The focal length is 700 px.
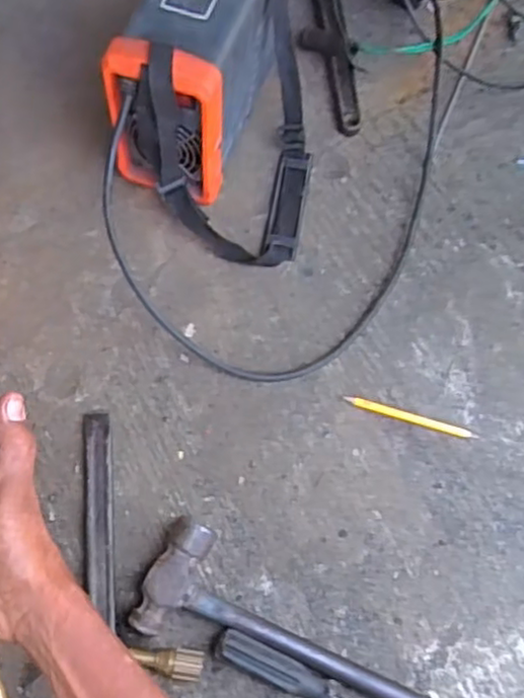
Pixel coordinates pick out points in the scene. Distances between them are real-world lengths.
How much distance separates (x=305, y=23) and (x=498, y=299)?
0.394 meters

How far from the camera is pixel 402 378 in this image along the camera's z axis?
2.266ft

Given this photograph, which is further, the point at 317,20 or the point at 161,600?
the point at 317,20

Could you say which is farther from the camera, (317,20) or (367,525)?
(317,20)

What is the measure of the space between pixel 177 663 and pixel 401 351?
363 mm

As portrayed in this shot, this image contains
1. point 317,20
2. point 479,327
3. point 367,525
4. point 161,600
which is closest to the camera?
point 161,600

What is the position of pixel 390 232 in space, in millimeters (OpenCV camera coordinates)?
(130, -114, 752)

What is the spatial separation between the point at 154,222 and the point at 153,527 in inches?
12.82

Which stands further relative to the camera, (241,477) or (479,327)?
(479,327)

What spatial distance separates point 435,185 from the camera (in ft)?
2.559

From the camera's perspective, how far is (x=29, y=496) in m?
0.404

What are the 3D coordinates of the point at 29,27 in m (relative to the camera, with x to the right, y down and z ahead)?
(-0.276, -0.372, 0.857)

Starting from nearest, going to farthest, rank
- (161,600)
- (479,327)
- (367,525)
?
(161,600), (367,525), (479,327)

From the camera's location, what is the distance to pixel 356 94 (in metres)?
0.825

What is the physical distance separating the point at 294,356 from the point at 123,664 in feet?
1.237

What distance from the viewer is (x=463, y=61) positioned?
0.856 metres

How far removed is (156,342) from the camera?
694 millimetres

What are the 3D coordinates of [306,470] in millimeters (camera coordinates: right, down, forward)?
(41, 117, 648)

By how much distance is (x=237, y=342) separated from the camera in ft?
2.300

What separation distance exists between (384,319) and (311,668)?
34.0cm

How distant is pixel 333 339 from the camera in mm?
703

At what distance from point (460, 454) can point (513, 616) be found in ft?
0.497

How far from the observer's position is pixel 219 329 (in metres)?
0.707
